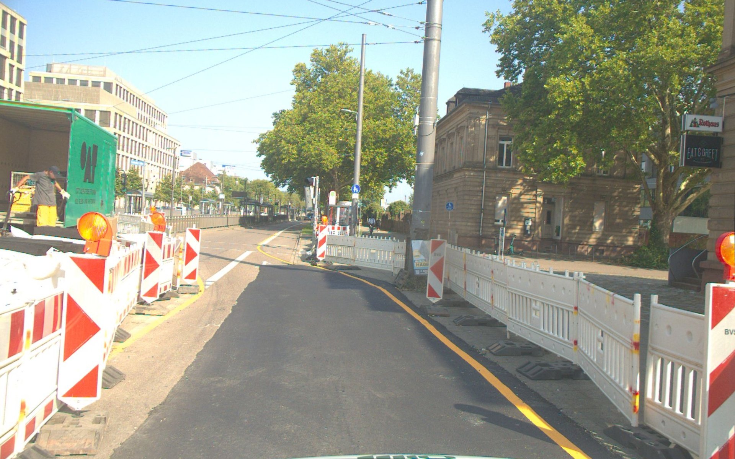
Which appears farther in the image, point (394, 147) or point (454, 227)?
point (394, 147)

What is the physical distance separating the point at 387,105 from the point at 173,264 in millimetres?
50611

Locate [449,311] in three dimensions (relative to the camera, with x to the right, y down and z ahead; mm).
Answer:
(1367, 1466, 11115)

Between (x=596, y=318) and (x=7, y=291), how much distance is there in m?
5.25

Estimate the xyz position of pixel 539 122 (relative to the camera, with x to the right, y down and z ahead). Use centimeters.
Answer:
(934, -555, 3468)

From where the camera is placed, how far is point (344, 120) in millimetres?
64773

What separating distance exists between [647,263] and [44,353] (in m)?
36.4

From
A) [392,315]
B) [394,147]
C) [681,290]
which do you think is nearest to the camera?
[392,315]

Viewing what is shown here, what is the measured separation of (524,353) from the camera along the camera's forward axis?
25.8 feet

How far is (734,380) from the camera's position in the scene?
12.0 feet

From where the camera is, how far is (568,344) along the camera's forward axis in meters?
7.19

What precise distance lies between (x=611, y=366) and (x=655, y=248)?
3697cm

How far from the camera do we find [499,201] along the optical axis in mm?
44160

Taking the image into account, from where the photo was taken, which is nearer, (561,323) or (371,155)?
(561,323)

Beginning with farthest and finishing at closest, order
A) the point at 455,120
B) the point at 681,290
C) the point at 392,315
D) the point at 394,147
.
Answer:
the point at 394,147 > the point at 455,120 > the point at 681,290 > the point at 392,315

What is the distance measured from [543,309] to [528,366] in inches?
38.5

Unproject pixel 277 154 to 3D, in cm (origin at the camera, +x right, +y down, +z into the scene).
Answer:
(-905, -644, 5831)

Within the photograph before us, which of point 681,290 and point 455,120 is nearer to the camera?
point 681,290

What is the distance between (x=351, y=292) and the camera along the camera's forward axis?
497 inches

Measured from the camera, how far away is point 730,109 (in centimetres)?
1607

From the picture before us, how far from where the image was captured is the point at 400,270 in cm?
1543

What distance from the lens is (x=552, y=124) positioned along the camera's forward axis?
35.5 m

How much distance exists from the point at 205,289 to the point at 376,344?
661 cm
